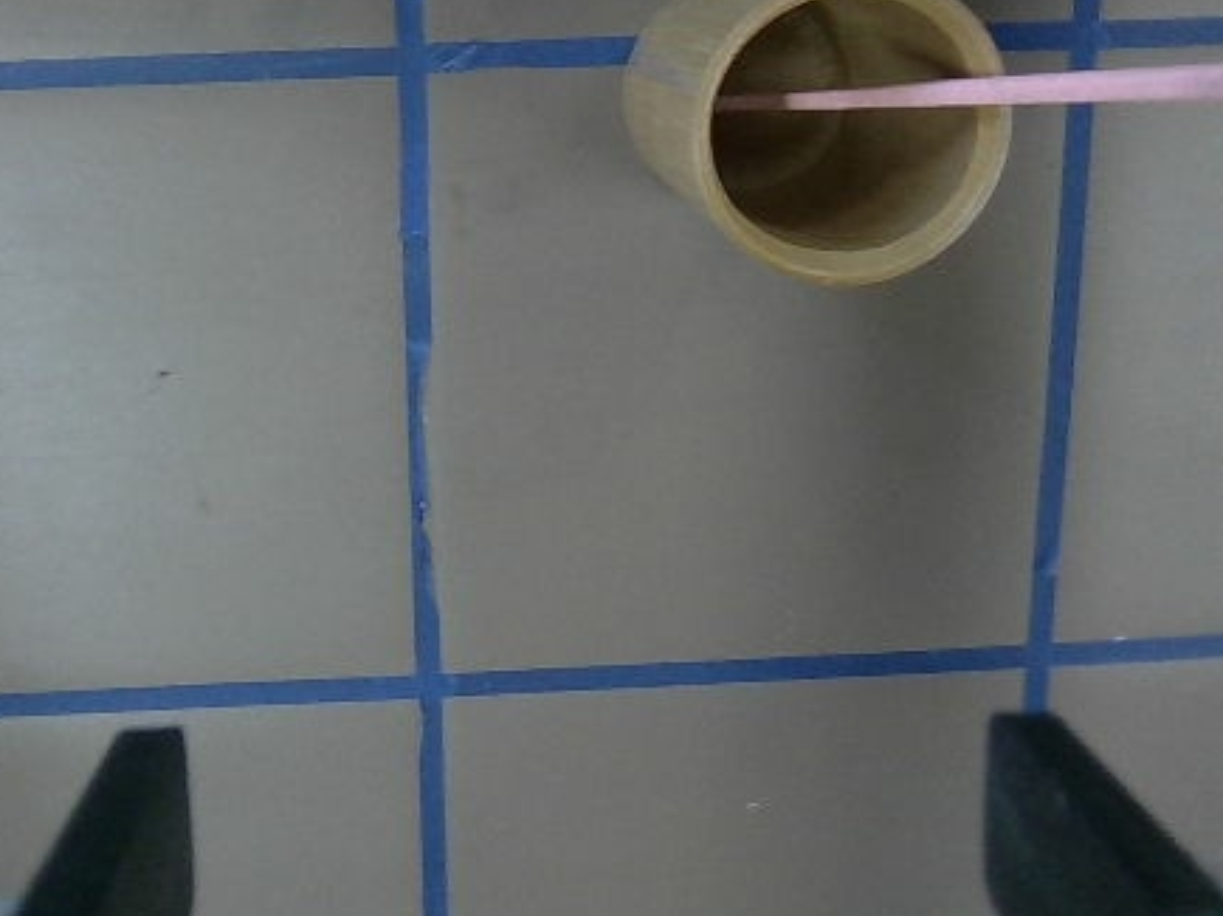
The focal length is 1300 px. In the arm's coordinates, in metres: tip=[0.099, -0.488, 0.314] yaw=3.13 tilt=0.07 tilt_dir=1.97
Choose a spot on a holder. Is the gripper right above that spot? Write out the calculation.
Holder: pixel (815, 207)
Spot straight below the gripper: (493, 300)
Offset right in the image: about 0.103 m
Offset up in the image: about 0.039 m
Image right, in the arm's axes = (cos(yaw), sin(yaw)) = (cos(3.13), sin(3.13)) = (-1.000, 0.012)
Image up, in the arm's axes = (-sin(yaw), cos(yaw)) = (-0.012, -1.000)
Move = offset right * image right + offset up * image up = 0.103 * (-1.000, 0.012) + 0.039 * (-0.012, -1.000) = (-0.103, -0.038) m
Target = tip + move = (0.099, -0.488) + (-0.103, -0.038) = (-0.004, -0.526) m
Distance to move = sqrt((-0.103)^2 + (-0.038)^2) = 0.110 m
Lined up (within 0.02 m)? 0.110 >= 0.02, so no
